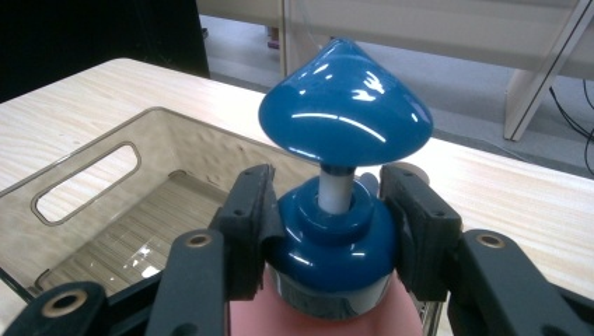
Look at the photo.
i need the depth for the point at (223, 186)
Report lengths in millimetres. 297 millimetres
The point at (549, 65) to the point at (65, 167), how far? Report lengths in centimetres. 165.2 centimetres
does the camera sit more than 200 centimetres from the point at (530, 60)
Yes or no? no
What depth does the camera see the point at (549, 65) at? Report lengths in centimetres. 125.2 centimetres
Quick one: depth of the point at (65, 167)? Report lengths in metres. 0.222 metres
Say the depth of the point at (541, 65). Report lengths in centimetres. 127.2 centimetres
